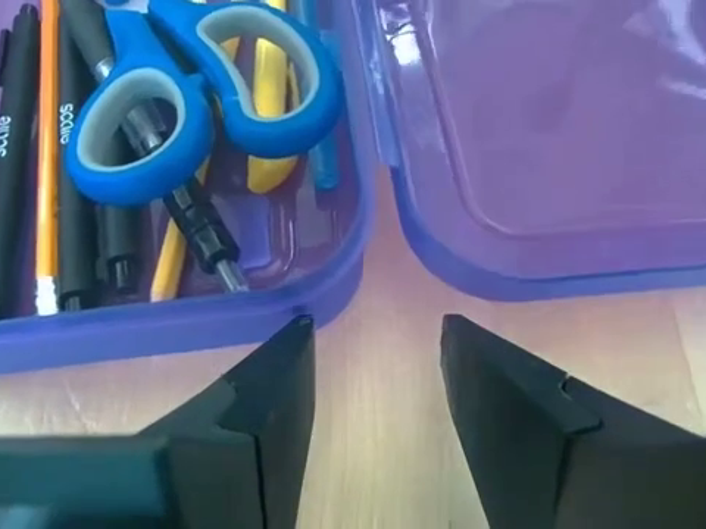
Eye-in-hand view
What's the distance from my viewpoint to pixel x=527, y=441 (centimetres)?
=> 7.0 centimeters
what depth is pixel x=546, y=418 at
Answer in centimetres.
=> 6.6 centimeters
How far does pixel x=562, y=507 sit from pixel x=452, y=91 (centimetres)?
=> 13.7 centimeters
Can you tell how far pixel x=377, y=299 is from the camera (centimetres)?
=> 13.2 centimeters
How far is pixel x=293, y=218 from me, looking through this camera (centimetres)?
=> 14.6 centimeters
